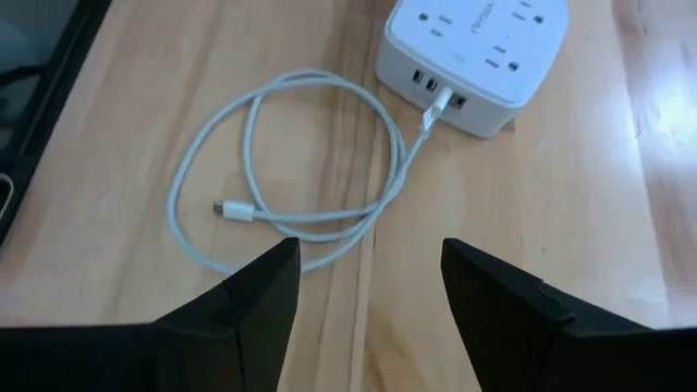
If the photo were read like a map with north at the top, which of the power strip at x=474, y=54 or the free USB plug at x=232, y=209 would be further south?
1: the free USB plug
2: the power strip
1

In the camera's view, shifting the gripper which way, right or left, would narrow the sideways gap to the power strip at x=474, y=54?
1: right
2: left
1

